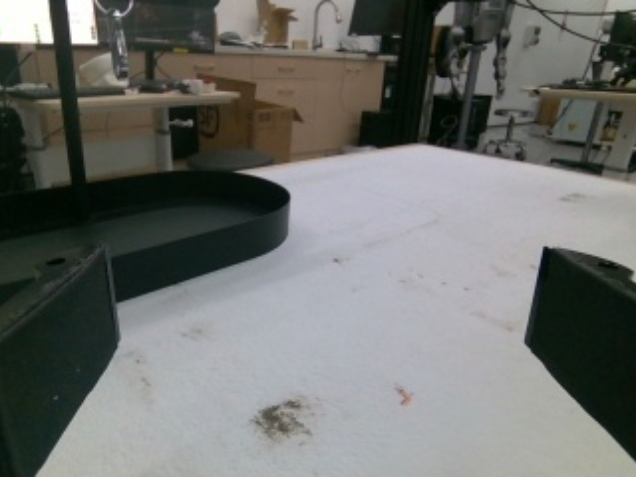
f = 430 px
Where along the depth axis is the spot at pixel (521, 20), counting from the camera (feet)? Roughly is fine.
15 ft
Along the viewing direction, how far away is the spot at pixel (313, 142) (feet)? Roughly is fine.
12 ft
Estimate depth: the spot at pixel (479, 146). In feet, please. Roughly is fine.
15 ft
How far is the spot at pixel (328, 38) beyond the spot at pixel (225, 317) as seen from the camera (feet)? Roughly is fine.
11 ft
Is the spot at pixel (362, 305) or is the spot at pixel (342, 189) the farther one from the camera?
The spot at pixel (342, 189)
